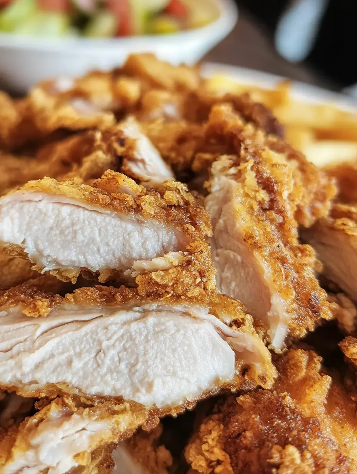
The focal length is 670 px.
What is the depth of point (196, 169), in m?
0.184
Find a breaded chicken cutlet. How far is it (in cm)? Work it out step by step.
Pixel: (263, 228)
Opposite edges: (229, 107), (292, 336)
Size in the image = √((292 − 229)² + (336 − 107)²) = 238 px
True size ≈ 6.0 cm
Distance = focal length × true size / size in the image = 670 × 6.0 / 238 = 16.9 cm
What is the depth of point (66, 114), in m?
0.226
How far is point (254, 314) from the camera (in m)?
0.166
